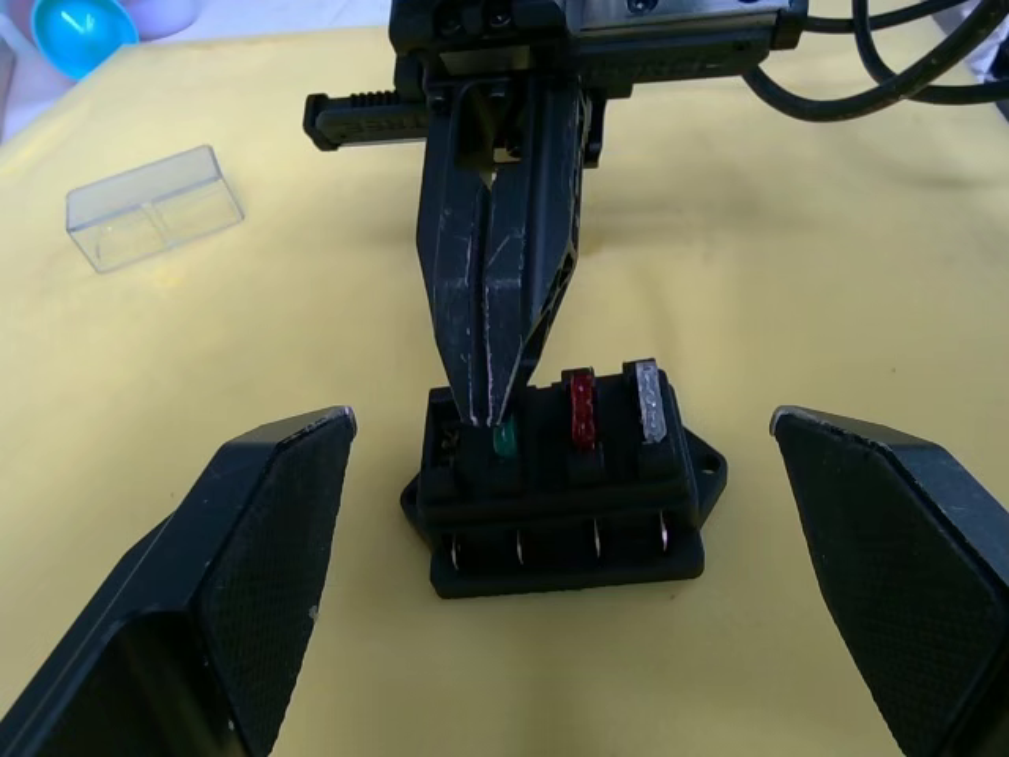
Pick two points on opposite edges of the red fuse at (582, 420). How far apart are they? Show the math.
Physical span ≈ 1.7 cm
Endpoints: (581, 373), (584, 448)
Apparent span = √((584 − 581)² + (448 − 373)²) = 75 px
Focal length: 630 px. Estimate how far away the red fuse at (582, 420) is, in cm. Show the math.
Distance from the camera = focal length × physical span ÷ apparent span = 630 × 1.7 ÷ 75 = 14.3 cm
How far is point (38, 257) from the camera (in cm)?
27.9
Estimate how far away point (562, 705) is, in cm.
13.1
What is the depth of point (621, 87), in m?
0.142
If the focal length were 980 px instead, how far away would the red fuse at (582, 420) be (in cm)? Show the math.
Distance from the camera = focal length × physical span ÷ apparent span = 980 × 1.7 ÷ 75 = 22.2 cm
